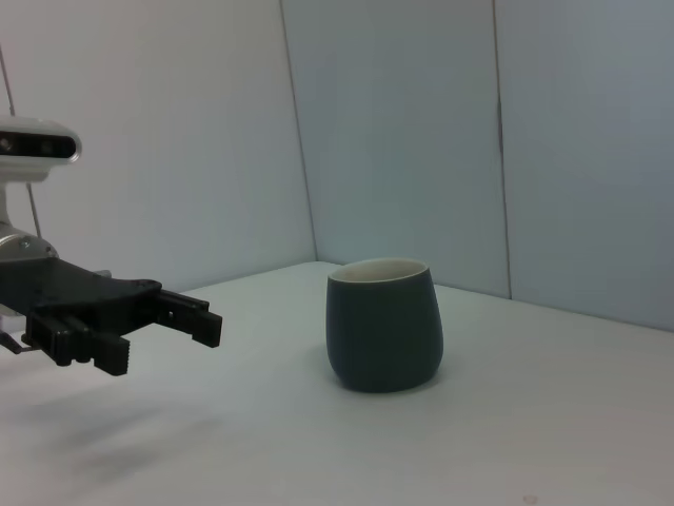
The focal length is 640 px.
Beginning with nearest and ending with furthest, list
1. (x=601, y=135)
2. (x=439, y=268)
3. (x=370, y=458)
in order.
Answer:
(x=370, y=458) → (x=601, y=135) → (x=439, y=268)

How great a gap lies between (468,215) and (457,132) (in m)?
0.092

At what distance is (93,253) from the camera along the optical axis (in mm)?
831

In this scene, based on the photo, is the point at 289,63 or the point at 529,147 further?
the point at 289,63

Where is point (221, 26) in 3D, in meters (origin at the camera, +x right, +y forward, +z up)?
(-0.170, 0.890, 0.315)

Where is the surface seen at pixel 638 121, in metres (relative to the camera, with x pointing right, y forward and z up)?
(0.240, 0.524, 0.108)

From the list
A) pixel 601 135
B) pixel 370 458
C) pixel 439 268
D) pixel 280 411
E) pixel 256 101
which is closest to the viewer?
pixel 370 458

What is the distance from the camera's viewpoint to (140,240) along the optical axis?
33.95 inches

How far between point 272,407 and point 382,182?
41.2 centimetres

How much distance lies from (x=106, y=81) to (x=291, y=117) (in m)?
0.267

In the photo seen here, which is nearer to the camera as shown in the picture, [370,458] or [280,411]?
[370,458]

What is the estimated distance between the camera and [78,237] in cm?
82.0

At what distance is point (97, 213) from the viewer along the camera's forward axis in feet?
2.720

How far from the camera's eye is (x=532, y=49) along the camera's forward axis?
59.3cm

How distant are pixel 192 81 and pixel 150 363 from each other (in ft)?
1.414

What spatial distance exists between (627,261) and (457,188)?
8.21 inches

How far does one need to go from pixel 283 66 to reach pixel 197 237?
28.4 centimetres

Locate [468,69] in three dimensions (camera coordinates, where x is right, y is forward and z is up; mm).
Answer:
(128, 663, 192)

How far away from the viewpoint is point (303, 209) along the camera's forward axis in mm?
994

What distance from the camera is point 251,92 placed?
926mm

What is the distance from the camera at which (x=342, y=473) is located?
1.245ft

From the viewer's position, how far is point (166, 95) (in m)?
0.860

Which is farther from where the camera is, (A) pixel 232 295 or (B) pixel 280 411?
(A) pixel 232 295
